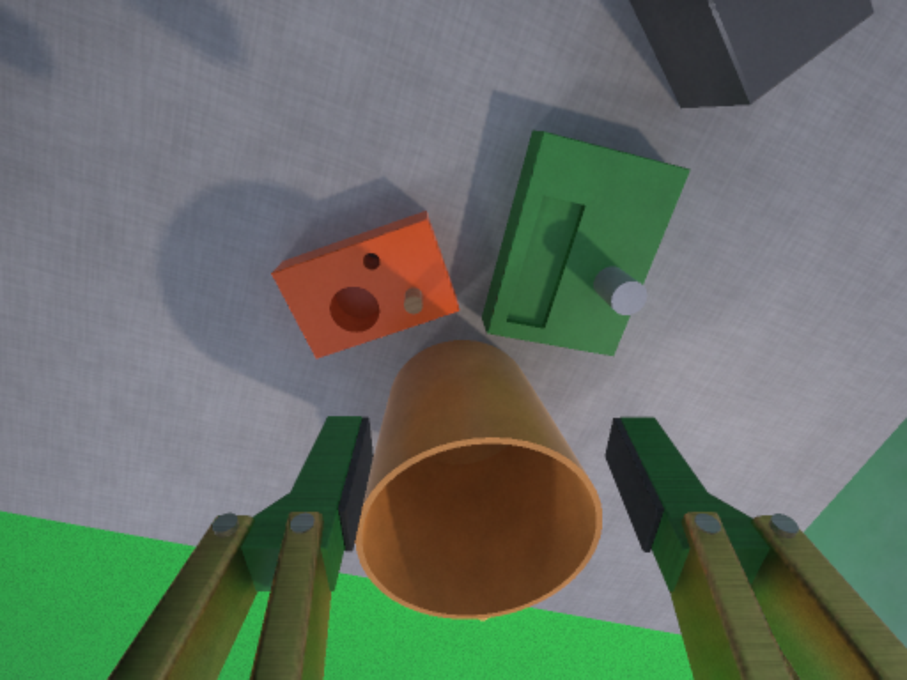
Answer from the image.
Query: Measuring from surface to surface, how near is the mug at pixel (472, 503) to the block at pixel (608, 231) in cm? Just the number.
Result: 1.2
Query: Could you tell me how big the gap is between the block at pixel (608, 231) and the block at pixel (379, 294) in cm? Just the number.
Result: 1.6
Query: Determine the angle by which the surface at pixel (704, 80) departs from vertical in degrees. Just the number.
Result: 0
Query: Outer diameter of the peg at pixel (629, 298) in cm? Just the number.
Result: 1.6
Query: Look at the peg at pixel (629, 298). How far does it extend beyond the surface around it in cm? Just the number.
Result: 2.3
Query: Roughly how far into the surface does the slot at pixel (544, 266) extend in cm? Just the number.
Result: 0.5
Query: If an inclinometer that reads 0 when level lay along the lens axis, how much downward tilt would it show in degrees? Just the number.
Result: 64
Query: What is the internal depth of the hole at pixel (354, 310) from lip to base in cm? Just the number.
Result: 1.9
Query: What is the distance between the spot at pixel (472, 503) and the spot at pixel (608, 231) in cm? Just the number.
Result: 16.2
